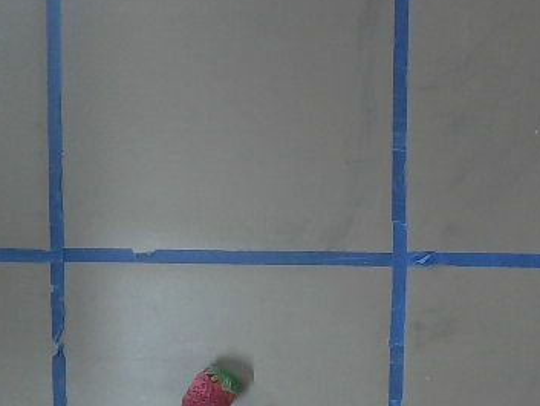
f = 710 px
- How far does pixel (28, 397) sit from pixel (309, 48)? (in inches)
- approximately 12.7 in
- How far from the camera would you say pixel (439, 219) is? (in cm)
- approximately 48.9 cm
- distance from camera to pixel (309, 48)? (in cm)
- approximately 50.0 cm
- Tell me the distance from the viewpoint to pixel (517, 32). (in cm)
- approximately 47.9 cm
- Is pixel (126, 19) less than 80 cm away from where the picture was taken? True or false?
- true
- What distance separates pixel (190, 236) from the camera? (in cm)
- approximately 51.4 cm
